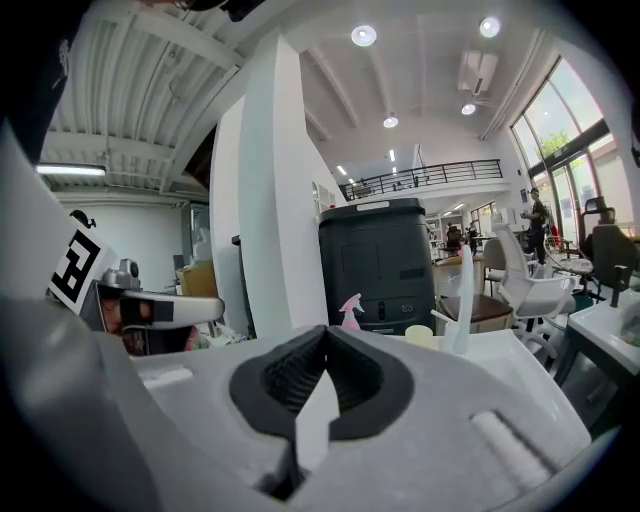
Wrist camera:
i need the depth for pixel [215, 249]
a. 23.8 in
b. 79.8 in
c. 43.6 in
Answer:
c. 43.6 in
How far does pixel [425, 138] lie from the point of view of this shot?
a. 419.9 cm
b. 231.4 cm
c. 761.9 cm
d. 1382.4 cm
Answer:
a. 419.9 cm
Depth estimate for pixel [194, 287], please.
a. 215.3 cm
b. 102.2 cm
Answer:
b. 102.2 cm
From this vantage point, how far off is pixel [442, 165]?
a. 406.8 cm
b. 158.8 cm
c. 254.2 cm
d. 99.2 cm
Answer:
a. 406.8 cm
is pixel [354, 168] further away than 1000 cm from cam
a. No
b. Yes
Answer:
a. No
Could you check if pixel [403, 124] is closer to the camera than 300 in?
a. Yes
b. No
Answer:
a. Yes
